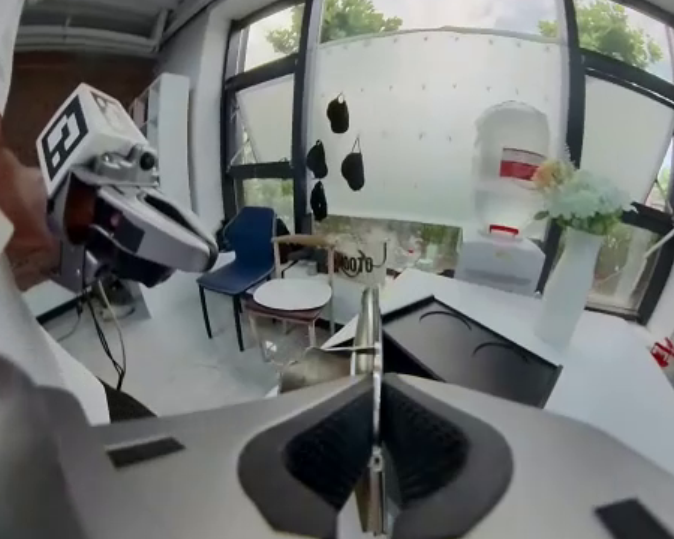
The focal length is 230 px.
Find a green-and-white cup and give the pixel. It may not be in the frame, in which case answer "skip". skip
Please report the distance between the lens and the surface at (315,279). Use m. 1.53 m
